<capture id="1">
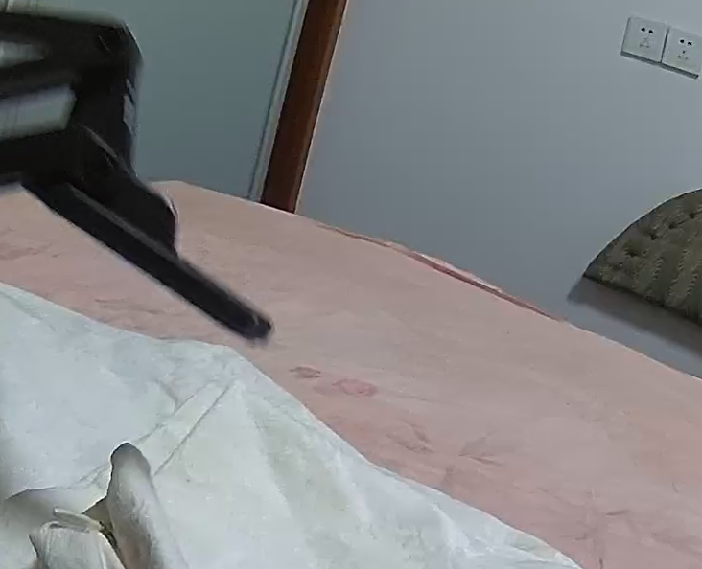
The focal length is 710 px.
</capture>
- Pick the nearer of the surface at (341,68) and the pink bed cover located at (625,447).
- The pink bed cover located at (625,447).
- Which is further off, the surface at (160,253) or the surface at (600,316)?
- The surface at (600,316).
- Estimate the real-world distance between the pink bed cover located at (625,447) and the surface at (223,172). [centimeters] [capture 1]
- About 133 cm.
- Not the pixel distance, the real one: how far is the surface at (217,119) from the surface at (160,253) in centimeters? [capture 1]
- About 147 cm.
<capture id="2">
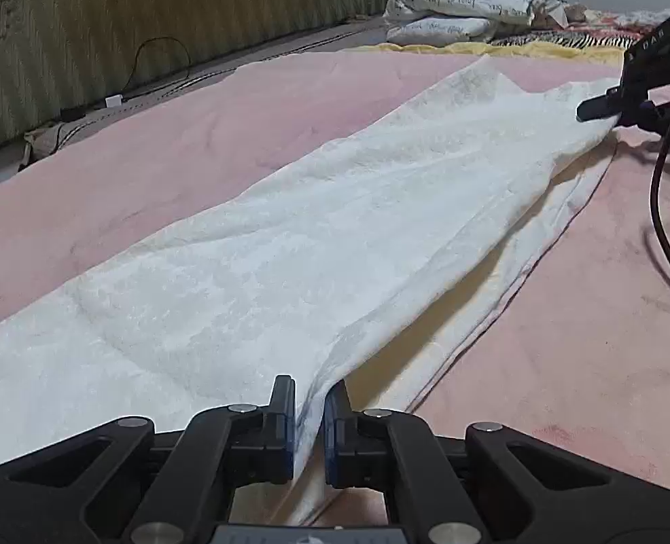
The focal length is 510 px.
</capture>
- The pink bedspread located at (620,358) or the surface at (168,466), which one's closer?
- The surface at (168,466).
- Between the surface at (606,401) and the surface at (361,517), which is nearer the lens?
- The surface at (361,517).
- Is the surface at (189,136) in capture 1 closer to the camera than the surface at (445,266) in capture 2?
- No.
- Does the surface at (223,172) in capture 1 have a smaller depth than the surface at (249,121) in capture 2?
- No.
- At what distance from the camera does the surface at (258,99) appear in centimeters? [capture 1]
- About 166 cm.
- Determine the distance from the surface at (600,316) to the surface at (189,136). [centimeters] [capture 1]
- About 94 cm.
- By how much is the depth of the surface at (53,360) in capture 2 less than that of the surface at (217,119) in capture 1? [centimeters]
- 134 cm.
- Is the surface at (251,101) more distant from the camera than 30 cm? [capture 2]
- Yes.
